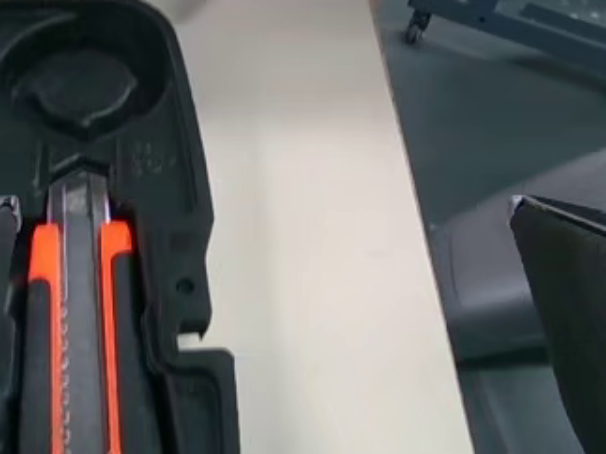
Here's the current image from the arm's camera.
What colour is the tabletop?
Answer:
Off-white or cream
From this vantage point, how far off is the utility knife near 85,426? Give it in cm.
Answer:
Seen from the camera, the utility knife near 85,426 lies at a depth of 17.4 cm.
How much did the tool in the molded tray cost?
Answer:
The photo doesn't show its price, so I can't tell.
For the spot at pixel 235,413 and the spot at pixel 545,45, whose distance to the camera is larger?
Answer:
Of the two, the spot at pixel 235,413 and the spot at pixel 545,45, the farther is the spot at pixel 545,45.
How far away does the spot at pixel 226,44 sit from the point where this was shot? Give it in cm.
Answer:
The distance from the camera to the spot at pixel 226,44 is 28.0 cm.
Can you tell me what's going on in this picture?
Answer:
A black molded tray holding a tool with bright accents sits on a pale tabletop, with dark gripper parts at the edges and a grey floor beyond.
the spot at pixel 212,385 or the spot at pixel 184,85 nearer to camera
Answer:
In the comparison between the spot at pixel 212,385 and the spot at pixel 184,85, the closer to the camera is the spot at pixel 212,385.
